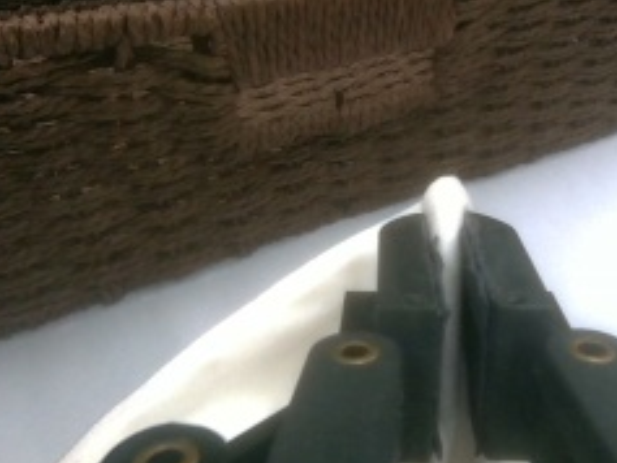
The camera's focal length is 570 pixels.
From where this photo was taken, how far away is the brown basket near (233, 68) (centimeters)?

About 18.2 centimeters.

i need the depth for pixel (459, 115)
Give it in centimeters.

About 24.7 centimeters.

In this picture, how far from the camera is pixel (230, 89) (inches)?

About 7.3 inches.

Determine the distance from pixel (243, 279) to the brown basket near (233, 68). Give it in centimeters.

About 9.3 centimeters.

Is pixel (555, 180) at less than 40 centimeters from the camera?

Yes.

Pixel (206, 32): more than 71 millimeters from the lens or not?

Yes.

